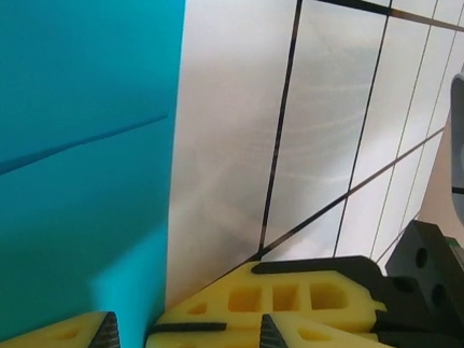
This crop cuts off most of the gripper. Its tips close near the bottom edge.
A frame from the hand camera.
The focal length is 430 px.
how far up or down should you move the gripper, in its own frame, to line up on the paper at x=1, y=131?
1.9 in up

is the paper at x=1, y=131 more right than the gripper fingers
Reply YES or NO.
NO

